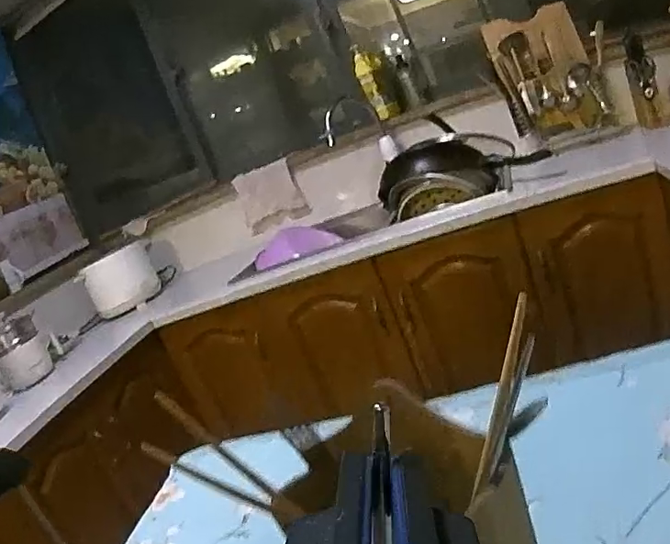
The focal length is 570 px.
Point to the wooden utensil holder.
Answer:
(500, 516)

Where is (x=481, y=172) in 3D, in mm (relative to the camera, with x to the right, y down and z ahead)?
(361, -253, 1360)

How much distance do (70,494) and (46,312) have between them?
786mm

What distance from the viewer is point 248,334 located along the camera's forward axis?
153.3 centimetres

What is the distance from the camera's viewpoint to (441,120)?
5.715 ft

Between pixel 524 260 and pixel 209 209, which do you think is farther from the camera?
pixel 209 209

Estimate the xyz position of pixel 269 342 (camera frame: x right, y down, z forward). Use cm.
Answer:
(-17.9, 19.1, 152.5)

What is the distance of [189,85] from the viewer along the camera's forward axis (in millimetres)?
2217

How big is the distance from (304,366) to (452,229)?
1.853ft

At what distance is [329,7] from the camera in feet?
6.659

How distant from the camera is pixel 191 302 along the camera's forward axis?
1.576 m

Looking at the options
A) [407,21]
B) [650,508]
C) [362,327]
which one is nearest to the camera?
[650,508]

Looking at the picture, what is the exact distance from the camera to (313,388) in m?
1.537

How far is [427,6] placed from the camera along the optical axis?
1959mm

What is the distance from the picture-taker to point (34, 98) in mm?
2206

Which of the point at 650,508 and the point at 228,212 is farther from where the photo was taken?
the point at 228,212

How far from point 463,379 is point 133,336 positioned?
901 millimetres

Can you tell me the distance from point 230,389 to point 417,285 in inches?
26.00
